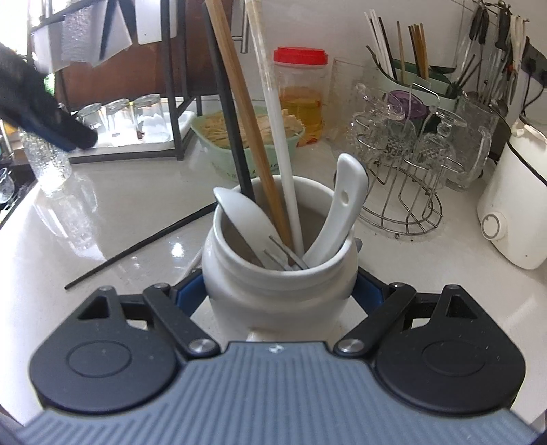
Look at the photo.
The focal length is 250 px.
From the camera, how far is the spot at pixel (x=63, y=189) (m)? 0.317 metres
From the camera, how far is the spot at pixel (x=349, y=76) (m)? 0.375 metres
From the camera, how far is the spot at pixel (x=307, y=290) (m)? 0.093 metres
